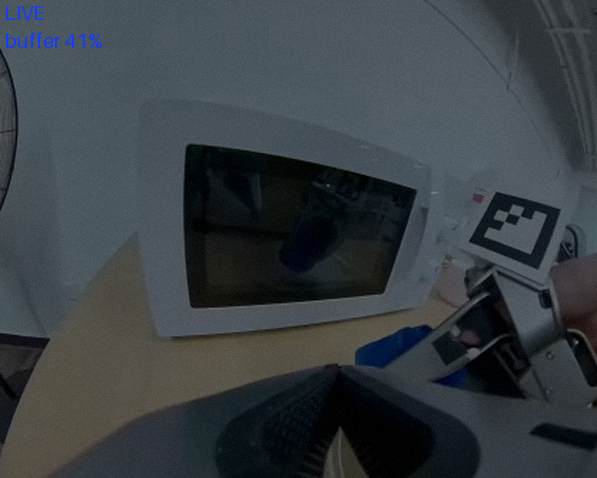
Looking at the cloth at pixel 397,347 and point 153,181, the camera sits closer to the cloth at pixel 397,347.
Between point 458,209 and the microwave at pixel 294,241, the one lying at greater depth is point 458,209.
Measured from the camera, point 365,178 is 9.2 inches away.
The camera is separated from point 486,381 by 4.4 inches.
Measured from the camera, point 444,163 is 44.6 inches away.
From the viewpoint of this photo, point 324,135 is 7.9 inches away.
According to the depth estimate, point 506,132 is 47.9 inches from the camera.
